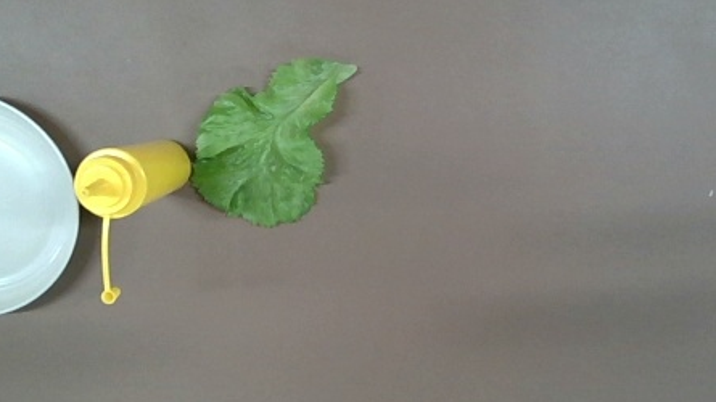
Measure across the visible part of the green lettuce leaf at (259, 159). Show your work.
Real size ≈ 13.9 cm
Opposite edges: (242, 216), (288, 64)
Apparent size = √((288 - 242)² + (216 - 64)²) = 159 px
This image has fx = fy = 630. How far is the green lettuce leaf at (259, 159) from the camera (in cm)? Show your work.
Distance = focal length · real size / apparent size = 630 · 13.9 / 159 = 55.1 cm
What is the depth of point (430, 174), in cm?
55.6
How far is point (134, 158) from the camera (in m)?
0.423
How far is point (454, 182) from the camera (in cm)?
55.8
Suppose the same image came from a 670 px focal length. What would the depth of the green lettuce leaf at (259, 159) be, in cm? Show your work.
Distance = focal length · real size / apparent size = 670 · 13.9 / 159 = 58.6 cm
